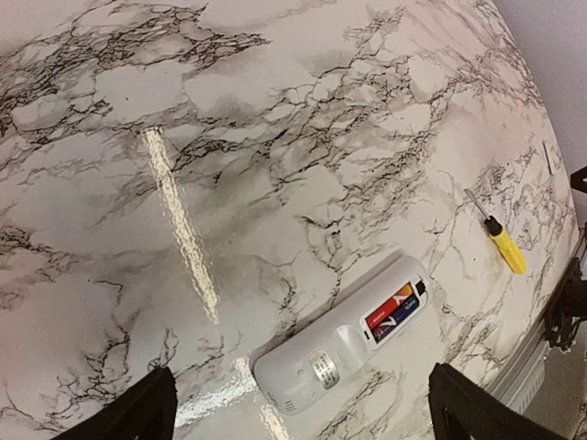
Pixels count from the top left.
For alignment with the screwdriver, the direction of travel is right.
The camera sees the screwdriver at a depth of 28.0 centimeters.
